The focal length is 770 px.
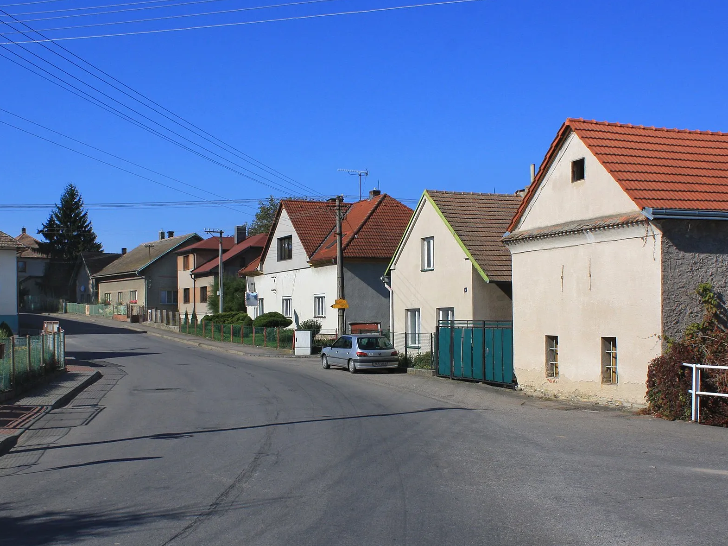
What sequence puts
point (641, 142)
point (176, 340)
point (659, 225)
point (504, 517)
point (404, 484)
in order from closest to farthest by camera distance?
point (504, 517) → point (404, 484) → point (659, 225) → point (641, 142) → point (176, 340)

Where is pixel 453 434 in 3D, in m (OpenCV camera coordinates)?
(1.58, 2.85, 13.49)

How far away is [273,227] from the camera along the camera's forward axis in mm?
47870

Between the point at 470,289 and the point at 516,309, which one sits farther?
the point at 470,289

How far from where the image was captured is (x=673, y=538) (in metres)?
6.65

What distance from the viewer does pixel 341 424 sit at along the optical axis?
14.7 meters

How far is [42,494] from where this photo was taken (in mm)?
8946

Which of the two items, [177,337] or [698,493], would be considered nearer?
[698,493]

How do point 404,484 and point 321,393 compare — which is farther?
point 321,393

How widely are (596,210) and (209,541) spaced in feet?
46.3

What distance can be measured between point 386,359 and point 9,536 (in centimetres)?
2196

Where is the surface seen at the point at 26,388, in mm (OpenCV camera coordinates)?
(-9016, 3090, 20415)

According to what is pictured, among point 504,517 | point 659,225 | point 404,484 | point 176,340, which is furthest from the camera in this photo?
point 176,340

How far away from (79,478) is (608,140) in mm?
14636

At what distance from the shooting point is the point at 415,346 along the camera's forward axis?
30.7m

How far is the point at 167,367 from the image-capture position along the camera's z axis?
30620mm

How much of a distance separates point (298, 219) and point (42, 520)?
37867 mm

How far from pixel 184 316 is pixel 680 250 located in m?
51.1

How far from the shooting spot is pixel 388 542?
21.8ft

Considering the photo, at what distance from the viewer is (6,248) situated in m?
42.5

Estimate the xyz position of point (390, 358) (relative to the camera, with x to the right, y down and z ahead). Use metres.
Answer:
(1.01, 3.18, 28.67)

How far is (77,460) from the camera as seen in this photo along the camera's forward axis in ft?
37.2

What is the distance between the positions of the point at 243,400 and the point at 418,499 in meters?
11.5
